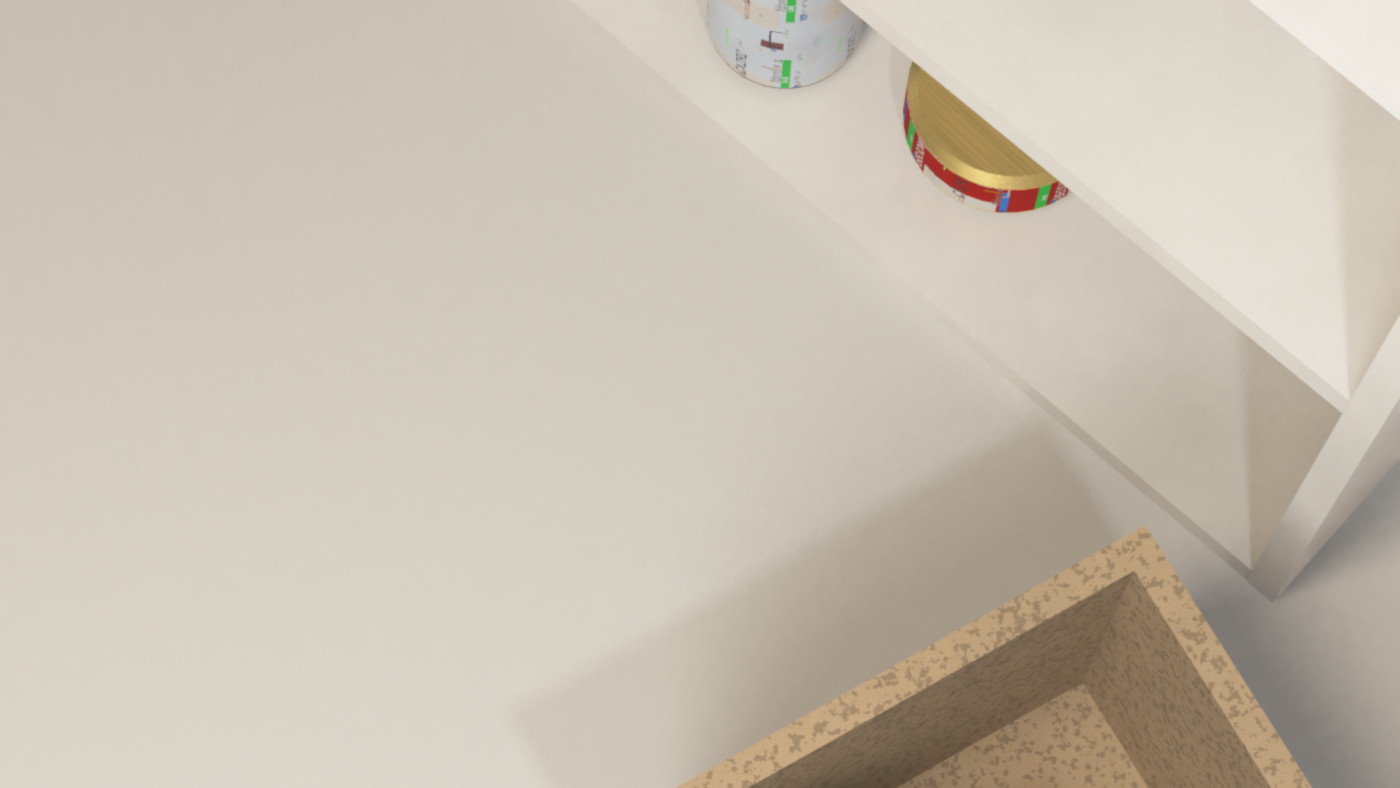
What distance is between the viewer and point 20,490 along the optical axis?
4.804 feet

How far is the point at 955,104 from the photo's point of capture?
146.9cm

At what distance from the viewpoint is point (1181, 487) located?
1455 millimetres

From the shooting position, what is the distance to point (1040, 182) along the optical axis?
146.1cm

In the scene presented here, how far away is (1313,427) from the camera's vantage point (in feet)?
4.80

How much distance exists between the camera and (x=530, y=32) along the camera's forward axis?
5.021 feet

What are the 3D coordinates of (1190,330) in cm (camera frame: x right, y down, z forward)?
(20.1, -2.6, 147.6)

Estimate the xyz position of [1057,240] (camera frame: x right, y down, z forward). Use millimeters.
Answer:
(148, -63, 1488)

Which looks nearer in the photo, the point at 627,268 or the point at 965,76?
the point at 965,76

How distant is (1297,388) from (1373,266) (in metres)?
0.22

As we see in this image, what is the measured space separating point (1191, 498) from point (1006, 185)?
0.15 metres

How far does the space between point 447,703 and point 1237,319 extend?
37.3 cm

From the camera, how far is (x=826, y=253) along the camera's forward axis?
150.0cm

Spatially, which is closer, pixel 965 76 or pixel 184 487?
pixel 965 76

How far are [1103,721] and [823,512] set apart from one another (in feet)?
0.46

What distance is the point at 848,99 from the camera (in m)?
1.51

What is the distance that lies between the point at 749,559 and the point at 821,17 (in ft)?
0.72

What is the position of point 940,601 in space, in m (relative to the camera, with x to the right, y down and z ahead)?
(0.097, 0.084, 1.453)

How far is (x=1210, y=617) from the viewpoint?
1452 millimetres

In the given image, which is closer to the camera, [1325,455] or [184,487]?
[1325,455]

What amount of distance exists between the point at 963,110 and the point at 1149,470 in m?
0.17
